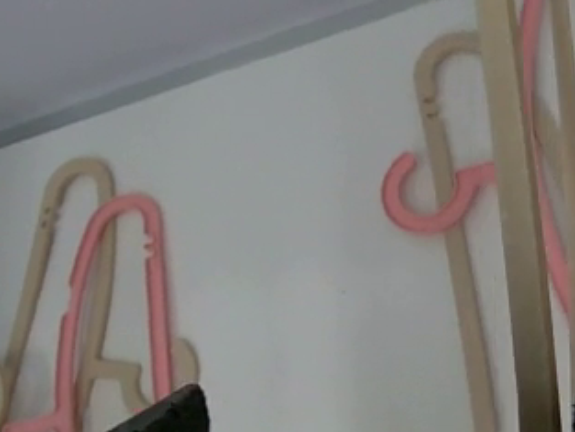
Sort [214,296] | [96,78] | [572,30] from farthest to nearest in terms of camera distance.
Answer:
[96,78], [214,296], [572,30]

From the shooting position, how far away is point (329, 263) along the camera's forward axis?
612mm

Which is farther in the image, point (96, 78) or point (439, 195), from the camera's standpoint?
point (96, 78)

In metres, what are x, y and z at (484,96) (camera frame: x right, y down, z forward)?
(0.170, -0.104, 0.619)

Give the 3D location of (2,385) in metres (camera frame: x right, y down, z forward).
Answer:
(-0.263, 0.160, 0.706)

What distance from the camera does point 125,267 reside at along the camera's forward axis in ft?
2.36

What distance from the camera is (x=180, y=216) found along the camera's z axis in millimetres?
711

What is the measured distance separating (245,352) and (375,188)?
0.586 feet

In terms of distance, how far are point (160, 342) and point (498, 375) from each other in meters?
0.31

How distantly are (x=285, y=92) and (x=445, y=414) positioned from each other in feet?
1.13

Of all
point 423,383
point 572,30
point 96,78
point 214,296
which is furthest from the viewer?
point 96,78

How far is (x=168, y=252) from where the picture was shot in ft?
2.30

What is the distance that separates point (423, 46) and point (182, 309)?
1.048ft

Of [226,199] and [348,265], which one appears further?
[226,199]

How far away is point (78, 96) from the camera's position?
2.764ft

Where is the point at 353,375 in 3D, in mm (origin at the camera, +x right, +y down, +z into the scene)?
(52, 127, 564)

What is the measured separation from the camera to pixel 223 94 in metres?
0.74

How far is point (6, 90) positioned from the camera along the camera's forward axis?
836mm

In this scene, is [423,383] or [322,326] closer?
[423,383]

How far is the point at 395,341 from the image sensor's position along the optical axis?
55.8 cm

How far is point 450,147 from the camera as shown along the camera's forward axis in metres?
0.60

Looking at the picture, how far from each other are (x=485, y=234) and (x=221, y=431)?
27.3 centimetres

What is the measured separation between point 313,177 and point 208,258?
0.12 metres
